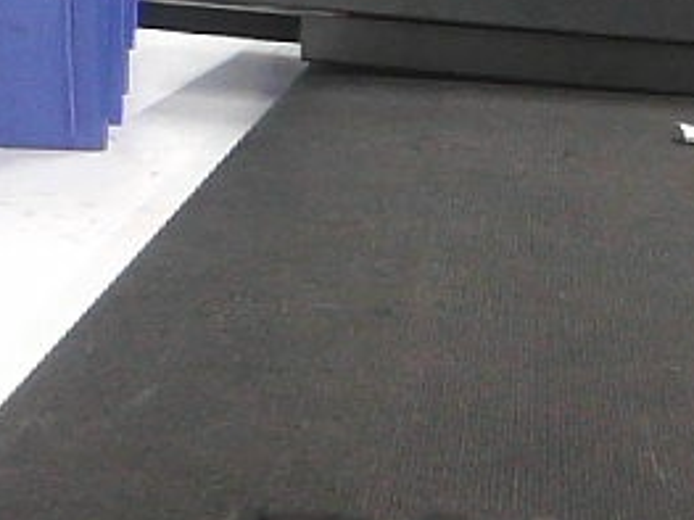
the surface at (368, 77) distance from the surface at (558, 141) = 231 millimeters.
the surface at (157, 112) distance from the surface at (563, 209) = 342 millimeters.
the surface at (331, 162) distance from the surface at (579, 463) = 410 millimeters.
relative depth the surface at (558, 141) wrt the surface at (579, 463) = 451 millimeters.
